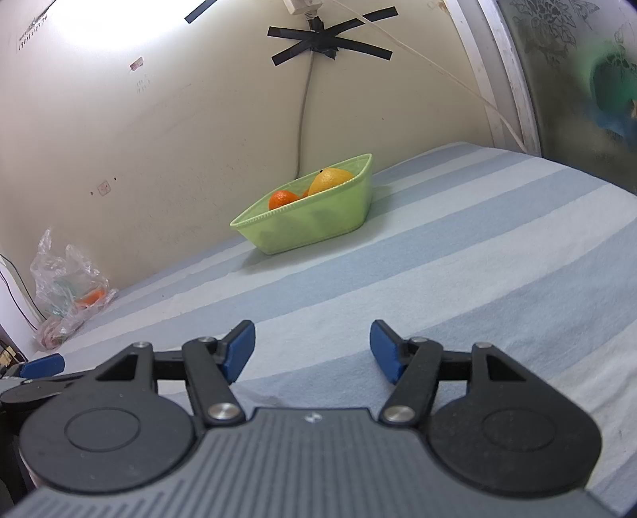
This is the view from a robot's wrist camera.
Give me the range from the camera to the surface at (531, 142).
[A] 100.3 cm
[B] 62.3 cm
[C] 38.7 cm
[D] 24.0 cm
C
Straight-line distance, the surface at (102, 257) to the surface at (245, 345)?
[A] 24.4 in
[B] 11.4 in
A
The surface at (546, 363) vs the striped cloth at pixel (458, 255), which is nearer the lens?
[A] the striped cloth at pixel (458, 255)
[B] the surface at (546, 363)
B
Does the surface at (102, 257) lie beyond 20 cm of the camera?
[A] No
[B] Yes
B
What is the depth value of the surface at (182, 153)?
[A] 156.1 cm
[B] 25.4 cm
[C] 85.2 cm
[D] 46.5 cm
D
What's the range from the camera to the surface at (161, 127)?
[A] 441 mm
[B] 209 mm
A
